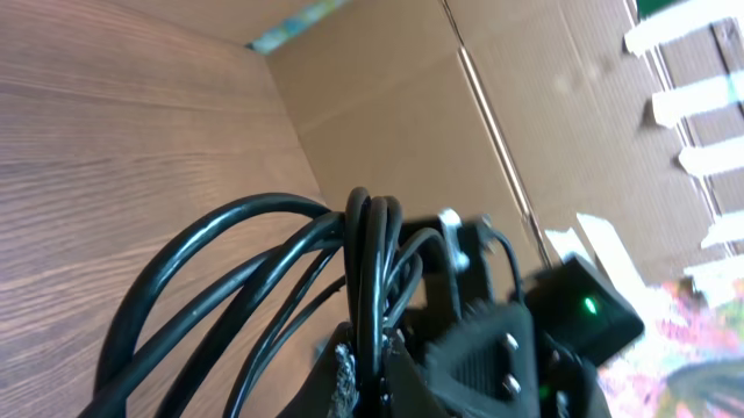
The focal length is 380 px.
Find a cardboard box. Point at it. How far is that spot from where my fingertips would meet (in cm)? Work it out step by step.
Where the fingertips would meet: at (369, 343), depth ≈ 9.5 cm
Cardboard box: at (466, 103), depth ≈ 80.6 cm
Ahead = object depth - fingertip depth = 80.6 - 9.5 = 71.1 cm
Right of the fingertips ≈ 20.1 cm
Down from the fingertips ≈ -25.9 cm
Straight-line distance = √(ahead² + right² + down²) = √(71.1² + 20.1² + (-25.9)²) = 78.3 cm
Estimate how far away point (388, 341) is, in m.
0.081
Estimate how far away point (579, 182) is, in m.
0.760
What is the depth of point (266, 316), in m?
0.642
